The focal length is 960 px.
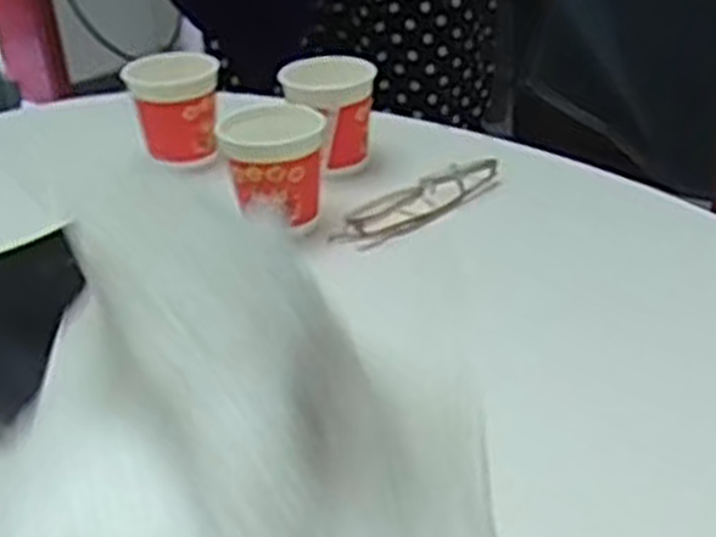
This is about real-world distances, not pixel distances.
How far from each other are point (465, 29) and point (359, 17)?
0.145 metres

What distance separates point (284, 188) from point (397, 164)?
23.8 cm

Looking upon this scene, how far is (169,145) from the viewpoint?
73.9 centimetres

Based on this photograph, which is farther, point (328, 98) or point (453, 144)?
point (453, 144)

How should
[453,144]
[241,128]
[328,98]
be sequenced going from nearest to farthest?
[241,128], [328,98], [453,144]

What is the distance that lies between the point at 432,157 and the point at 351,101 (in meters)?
0.136

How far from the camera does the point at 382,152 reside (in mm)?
843

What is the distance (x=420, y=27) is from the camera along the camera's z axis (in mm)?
1187

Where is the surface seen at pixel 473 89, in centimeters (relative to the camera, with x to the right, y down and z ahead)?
(15.4, -24.0, 128.3)

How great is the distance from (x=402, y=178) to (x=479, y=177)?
14.6 centimetres

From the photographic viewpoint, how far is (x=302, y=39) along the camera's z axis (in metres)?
1.191

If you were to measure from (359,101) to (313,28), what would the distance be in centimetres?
50.0

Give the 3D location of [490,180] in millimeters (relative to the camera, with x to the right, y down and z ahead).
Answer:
(97, -65, 704)

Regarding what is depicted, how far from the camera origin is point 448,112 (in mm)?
1254

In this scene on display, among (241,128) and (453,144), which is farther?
(453,144)

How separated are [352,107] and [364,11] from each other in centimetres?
48.7

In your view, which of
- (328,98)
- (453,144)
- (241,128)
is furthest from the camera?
(453,144)

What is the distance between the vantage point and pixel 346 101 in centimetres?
71.0

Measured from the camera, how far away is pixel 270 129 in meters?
0.634

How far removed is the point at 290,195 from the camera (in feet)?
2.056

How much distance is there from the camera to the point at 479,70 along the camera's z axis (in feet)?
4.251

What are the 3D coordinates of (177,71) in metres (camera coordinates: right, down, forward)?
(-0.135, -0.149, 0.737)
